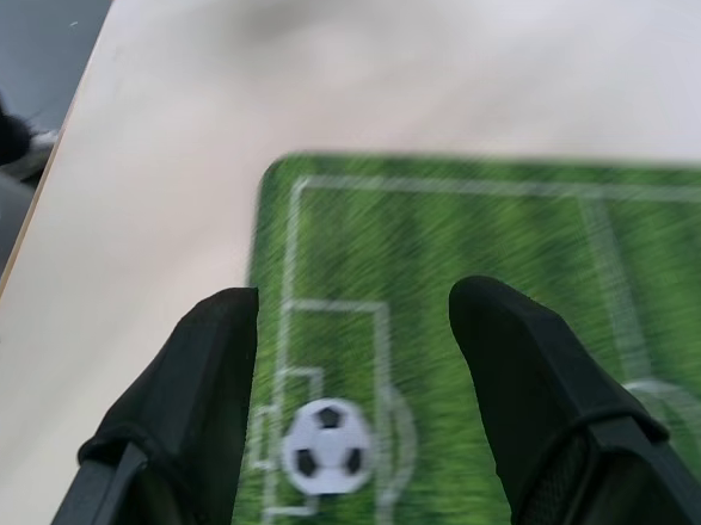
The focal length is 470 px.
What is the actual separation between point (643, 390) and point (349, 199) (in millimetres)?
108

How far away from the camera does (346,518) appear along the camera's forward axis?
12.1 centimetres

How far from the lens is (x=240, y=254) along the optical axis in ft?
0.52

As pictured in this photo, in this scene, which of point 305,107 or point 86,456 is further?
point 305,107

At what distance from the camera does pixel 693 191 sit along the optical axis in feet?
0.55

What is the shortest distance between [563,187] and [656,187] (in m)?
0.03

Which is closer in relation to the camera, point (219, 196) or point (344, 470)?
point (344, 470)

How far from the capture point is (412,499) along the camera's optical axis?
0.12 meters

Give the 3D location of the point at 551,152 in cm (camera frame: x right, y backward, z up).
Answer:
(7.6, -17.9, 4.2)

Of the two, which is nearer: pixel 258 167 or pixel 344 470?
pixel 344 470

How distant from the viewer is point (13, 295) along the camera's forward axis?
0.15m

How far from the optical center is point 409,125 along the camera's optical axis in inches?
7.38

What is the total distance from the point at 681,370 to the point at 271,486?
0.397ft

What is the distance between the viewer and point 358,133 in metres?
0.18

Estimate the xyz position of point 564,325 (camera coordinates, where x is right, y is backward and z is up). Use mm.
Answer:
(33, -74, -10)

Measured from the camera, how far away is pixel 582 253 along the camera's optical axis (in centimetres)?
15.6

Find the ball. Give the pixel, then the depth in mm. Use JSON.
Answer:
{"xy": [327, 446], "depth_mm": 130}

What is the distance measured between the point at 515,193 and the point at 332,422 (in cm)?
10.1
